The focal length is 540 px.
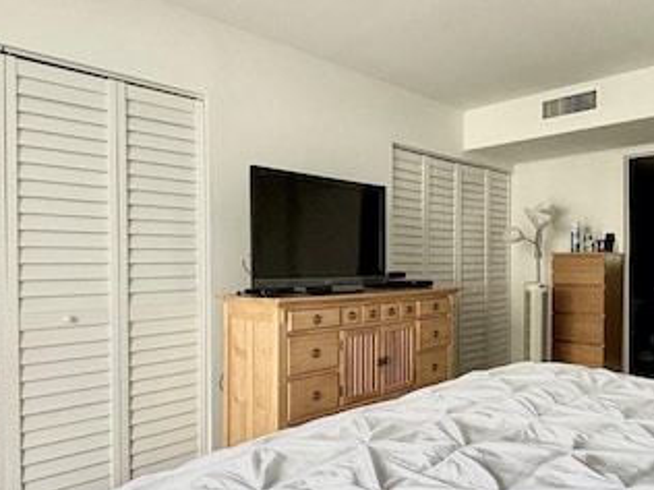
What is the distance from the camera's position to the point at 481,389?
1.83 metres

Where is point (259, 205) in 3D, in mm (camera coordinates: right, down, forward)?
(-339, -186, 2782)

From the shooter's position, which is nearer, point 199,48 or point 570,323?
point 199,48

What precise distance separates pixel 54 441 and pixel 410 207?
2.81 metres

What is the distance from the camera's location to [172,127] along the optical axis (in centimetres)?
284

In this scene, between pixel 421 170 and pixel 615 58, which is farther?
pixel 421 170

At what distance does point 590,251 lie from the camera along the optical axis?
14.7ft

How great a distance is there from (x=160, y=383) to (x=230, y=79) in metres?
1.69

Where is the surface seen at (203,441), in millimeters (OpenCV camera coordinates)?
(-662, 1079, 2855)

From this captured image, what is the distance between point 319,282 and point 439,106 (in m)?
2.09

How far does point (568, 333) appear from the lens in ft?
14.3

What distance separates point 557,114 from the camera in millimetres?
3980

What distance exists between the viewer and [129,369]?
2610mm

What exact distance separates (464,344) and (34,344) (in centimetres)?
326

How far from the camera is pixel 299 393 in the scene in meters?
2.58

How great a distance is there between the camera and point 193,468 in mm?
1192

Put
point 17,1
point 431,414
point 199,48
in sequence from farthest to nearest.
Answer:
point 199,48
point 17,1
point 431,414

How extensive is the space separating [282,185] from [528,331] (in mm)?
2749

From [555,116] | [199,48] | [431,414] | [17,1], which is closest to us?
[431,414]

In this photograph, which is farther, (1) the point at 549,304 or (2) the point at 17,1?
(1) the point at 549,304

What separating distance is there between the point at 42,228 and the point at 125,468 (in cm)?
120

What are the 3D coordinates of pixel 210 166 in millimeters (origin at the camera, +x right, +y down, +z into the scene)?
(-622, -406, 2939)

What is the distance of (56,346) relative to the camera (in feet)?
7.85
